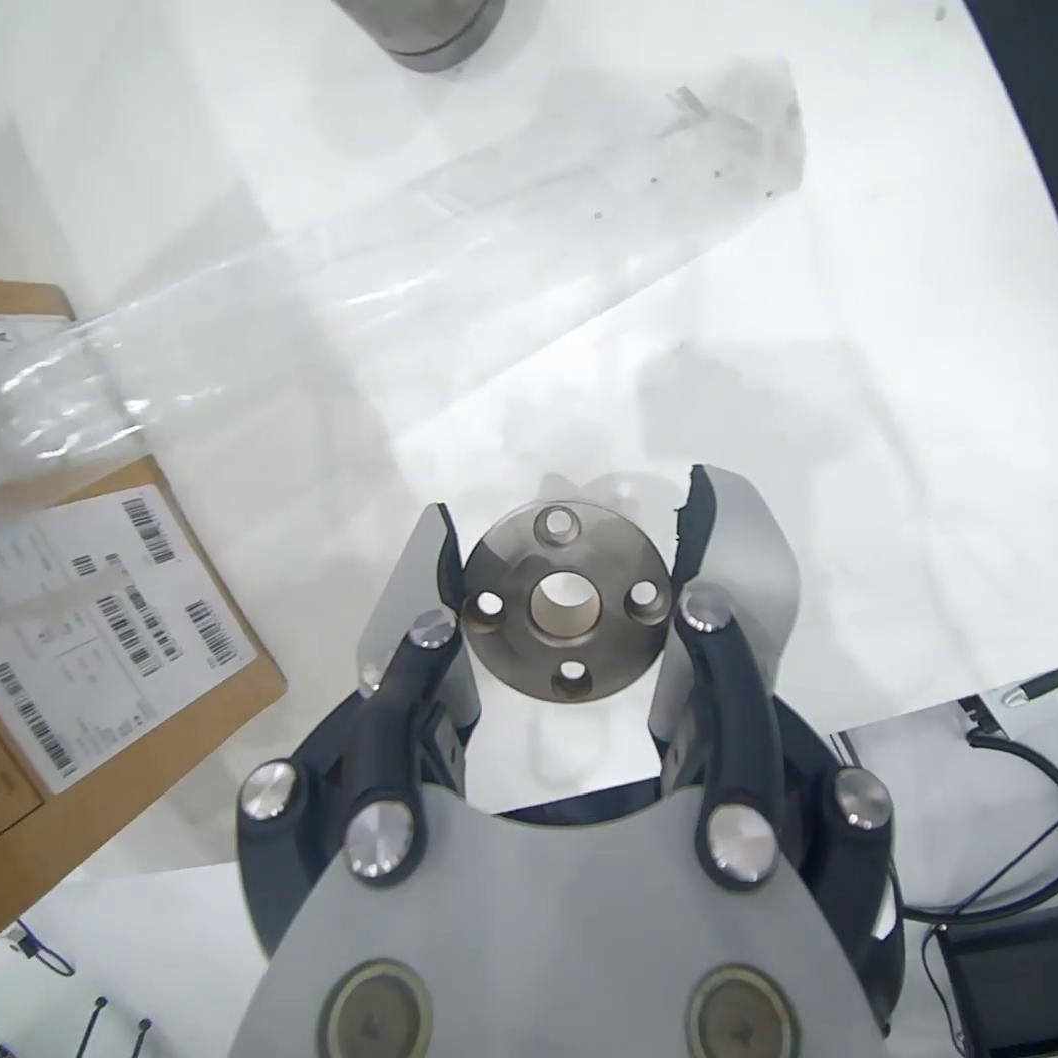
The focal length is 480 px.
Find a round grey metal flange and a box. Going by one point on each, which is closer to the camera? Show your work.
Round grey metal flange: at (576, 637), depth ≈ 10.9 cm
Box: at (108, 659), depth ≈ 18.5 cm
Comparison: 10.9 < 18.5
Closer: round grey metal flange
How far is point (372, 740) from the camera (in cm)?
6.8
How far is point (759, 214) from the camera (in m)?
0.142
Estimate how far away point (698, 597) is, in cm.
8.3
